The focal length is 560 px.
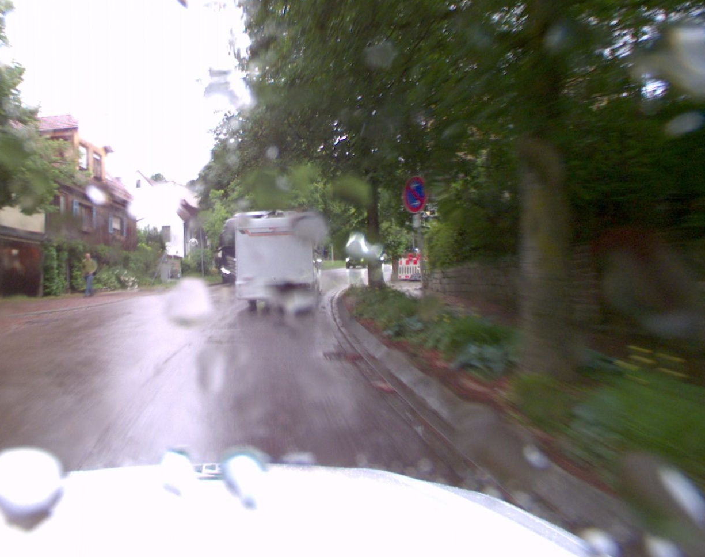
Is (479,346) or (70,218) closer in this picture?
(479,346)

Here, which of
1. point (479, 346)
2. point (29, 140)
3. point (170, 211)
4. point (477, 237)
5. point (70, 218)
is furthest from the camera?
point (170, 211)

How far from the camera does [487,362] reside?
21.4 ft

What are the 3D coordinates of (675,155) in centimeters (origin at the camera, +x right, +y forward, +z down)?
(394, 837, -158)

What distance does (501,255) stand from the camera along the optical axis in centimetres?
1577

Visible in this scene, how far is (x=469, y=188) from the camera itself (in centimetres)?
1243

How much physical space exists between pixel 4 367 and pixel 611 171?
40.5 ft

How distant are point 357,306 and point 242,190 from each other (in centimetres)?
3109

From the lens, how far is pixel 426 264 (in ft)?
74.0

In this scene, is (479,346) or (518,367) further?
(479,346)

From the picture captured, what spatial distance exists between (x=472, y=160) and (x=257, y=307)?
7.32 meters

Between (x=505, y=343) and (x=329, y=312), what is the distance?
840 cm

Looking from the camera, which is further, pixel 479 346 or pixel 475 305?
pixel 475 305

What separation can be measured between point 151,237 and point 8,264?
2264 cm

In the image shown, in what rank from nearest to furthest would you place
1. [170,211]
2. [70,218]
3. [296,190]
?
[70,218], [296,190], [170,211]

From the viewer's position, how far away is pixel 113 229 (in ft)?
97.2

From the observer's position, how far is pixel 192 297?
65.6 ft

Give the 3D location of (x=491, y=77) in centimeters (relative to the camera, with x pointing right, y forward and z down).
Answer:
(108, 501, -166)

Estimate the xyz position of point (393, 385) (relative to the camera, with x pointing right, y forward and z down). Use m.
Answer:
(0.39, 6.76, 1.19)

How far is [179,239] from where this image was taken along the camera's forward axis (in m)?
45.5

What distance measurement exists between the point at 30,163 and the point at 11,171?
2.77ft

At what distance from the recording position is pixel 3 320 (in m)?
12.6

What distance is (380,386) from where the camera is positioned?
6770 mm
